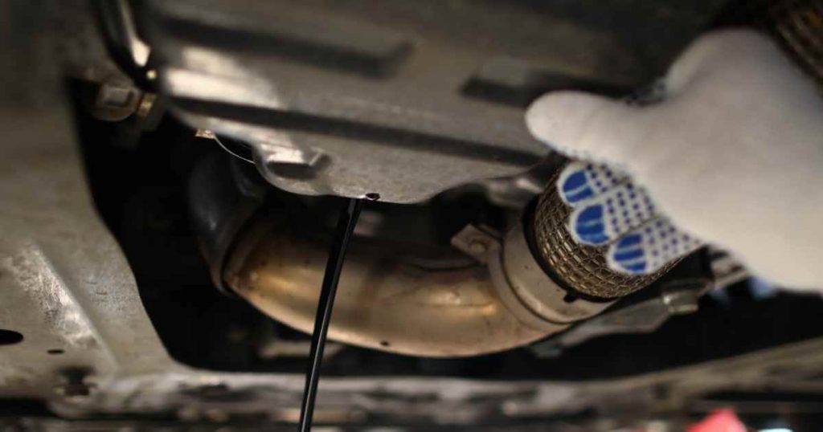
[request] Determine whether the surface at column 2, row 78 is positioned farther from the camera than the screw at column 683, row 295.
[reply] no
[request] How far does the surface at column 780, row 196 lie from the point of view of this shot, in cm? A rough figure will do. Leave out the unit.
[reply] 36
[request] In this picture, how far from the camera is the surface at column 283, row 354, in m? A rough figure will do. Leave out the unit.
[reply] 0.61
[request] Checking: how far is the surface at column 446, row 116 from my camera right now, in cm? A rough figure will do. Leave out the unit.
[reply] 40
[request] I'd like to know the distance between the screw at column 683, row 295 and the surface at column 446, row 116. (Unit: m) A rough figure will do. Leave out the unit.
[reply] 0.20
